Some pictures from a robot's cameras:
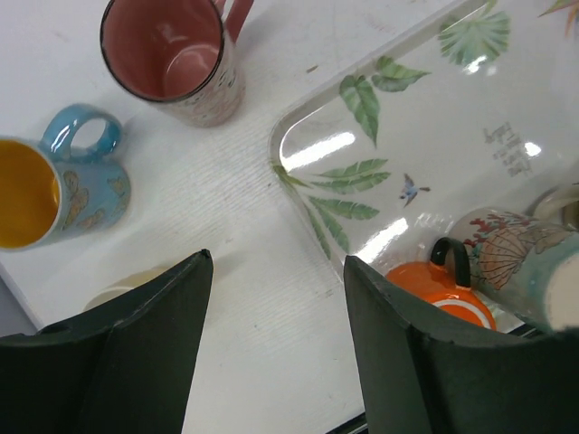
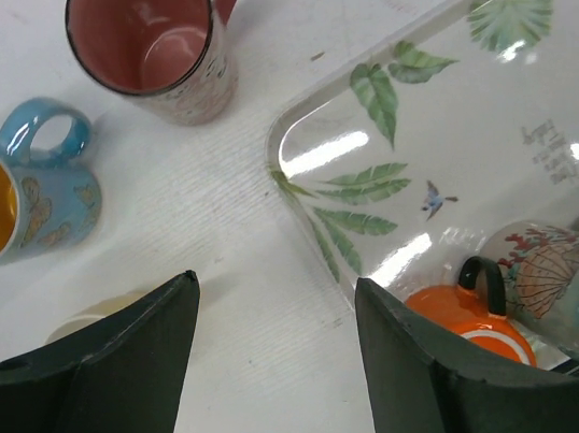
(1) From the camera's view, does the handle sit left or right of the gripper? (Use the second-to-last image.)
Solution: left
